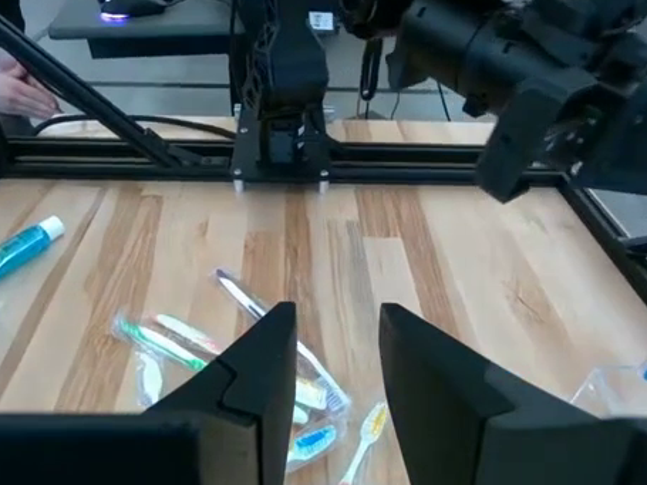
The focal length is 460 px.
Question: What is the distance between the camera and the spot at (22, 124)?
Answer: 648 mm

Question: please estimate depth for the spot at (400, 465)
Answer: 335 mm

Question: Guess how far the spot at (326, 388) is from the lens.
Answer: 370 mm

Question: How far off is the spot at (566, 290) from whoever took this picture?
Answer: 481 mm

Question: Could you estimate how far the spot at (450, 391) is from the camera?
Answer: 68 mm

